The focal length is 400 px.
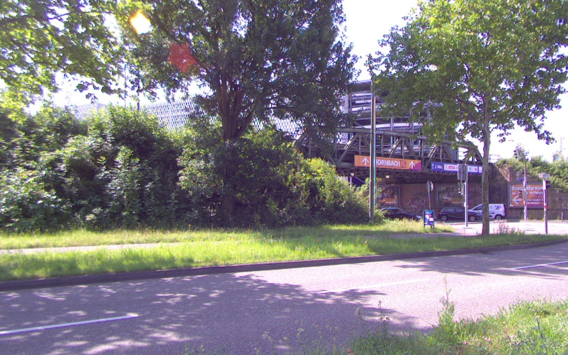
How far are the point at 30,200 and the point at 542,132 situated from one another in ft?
79.7

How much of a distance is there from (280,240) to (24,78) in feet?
29.1

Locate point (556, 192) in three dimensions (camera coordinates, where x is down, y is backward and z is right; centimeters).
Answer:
(171, -4464, 3124)

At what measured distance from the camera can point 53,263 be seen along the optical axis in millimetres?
8326

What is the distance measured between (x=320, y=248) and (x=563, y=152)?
5639 cm

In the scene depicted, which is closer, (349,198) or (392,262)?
(392,262)

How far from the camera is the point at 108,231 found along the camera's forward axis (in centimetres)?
1804

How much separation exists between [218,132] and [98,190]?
709 cm

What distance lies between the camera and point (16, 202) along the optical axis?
18068 mm

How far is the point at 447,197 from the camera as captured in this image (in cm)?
4948

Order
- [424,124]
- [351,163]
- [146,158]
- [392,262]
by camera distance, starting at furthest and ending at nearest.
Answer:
1. [351,163]
2. [146,158]
3. [424,124]
4. [392,262]

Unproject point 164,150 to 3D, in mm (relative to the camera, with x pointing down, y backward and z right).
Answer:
(-1692, -26549, -7848)

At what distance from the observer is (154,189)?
22001 millimetres

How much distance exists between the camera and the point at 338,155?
1485 inches

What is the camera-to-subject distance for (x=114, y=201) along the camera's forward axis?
1991cm

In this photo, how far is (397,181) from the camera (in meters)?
52.6

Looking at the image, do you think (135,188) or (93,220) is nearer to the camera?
(93,220)

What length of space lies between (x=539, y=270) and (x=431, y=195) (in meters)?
43.8

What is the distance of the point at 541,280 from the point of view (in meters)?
7.81

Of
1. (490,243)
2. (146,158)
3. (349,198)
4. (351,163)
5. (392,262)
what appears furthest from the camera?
(351,163)

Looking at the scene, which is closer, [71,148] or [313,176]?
[71,148]

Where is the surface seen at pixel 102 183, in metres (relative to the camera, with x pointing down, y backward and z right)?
(0.31, -21.36, -9.61)

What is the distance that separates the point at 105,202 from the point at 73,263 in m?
12.7
